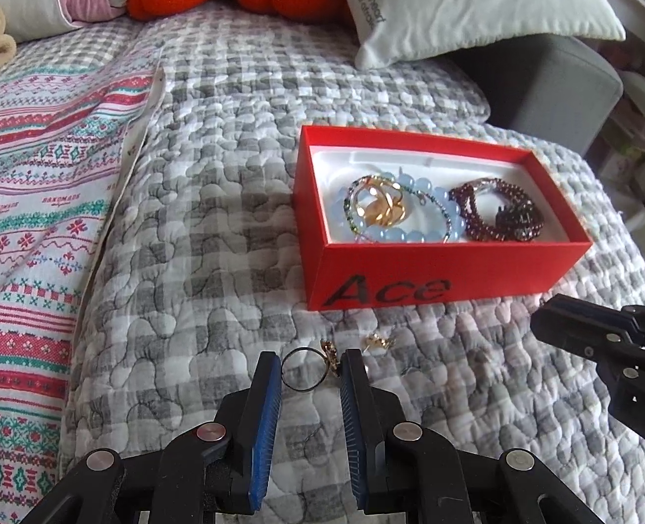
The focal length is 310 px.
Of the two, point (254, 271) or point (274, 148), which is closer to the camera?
point (254, 271)

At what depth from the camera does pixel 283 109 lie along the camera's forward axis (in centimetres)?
32.1

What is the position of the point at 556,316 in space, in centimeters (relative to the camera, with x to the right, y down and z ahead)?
(11.9, 2.7, 15.6)

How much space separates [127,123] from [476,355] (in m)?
0.367

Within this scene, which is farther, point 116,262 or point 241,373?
point 116,262

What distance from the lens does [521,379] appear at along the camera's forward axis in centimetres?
19.1

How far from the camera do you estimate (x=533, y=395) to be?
0.186 meters

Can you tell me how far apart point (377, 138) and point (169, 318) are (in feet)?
0.542

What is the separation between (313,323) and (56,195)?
0.274m

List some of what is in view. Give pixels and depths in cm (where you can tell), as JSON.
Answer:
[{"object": "quilt", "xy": [215, 251], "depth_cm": 21.4}, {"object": "thin ring", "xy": [305, 368]}]

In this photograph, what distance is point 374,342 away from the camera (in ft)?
0.639

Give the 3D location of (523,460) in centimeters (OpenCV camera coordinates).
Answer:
(4.4, 4.4, 6.3)

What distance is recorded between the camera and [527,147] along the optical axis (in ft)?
1.199

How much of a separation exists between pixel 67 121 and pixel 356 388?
43.1 centimetres

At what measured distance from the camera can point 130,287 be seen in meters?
0.196

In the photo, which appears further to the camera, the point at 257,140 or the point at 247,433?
the point at 257,140

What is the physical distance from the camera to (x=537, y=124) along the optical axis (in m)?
0.420

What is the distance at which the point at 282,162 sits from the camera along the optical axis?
270 mm
